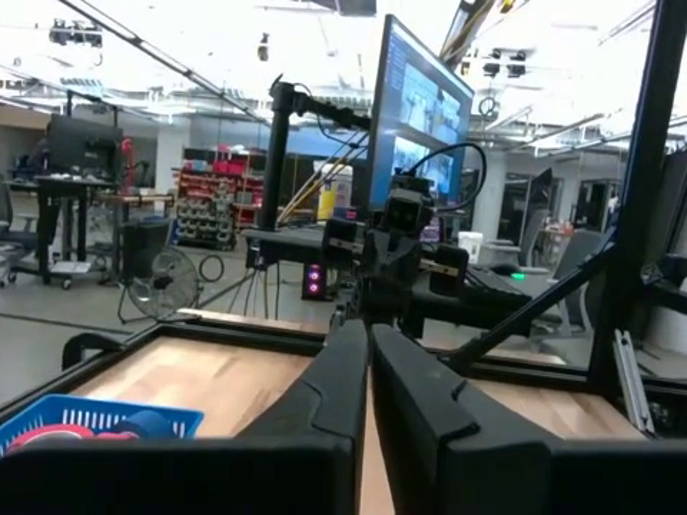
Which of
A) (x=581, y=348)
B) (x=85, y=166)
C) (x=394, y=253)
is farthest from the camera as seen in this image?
(x=85, y=166)

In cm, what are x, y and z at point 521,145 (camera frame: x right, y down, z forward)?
(156.5, -98.9, 413.2)

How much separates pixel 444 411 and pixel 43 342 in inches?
107.59

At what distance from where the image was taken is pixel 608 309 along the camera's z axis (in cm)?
71.5

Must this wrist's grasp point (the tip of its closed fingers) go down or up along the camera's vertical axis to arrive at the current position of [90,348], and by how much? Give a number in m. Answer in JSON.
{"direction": "down", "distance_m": 0.100}

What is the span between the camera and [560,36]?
3.852 m

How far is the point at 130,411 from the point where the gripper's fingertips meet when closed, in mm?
362

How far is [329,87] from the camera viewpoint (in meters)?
4.129

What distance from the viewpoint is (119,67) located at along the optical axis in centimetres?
418.8

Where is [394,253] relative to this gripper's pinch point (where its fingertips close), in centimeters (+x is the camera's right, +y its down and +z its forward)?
(5.3, -2.4, 43.9)

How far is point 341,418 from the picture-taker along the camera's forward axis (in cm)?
6.3

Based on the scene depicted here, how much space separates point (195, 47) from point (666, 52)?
166.93 inches

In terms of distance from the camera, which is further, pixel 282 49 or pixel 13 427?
pixel 282 49

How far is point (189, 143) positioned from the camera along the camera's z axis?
440.5 centimetres

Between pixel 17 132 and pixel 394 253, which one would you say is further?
pixel 17 132

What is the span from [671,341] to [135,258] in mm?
3543

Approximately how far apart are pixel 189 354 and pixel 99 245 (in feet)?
11.400

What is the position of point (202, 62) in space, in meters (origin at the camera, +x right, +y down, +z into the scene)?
(-1.275, -1.766, 4.139)

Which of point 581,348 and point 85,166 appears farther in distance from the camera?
point 85,166

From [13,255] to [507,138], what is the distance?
4.157m

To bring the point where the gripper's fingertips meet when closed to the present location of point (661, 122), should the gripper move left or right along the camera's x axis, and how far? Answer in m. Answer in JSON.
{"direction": "right", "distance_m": 0.409}

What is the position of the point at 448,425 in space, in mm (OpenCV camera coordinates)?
(14, 22, 62)

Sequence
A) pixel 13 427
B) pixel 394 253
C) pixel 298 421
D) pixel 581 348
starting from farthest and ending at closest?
1. pixel 581 348
2. pixel 394 253
3. pixel 13 427
4. pixel 298 421

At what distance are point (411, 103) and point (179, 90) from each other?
4.014 m

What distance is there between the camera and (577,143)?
404.6cm

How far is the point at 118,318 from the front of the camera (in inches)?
105.48

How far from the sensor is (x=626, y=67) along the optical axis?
384.9cm
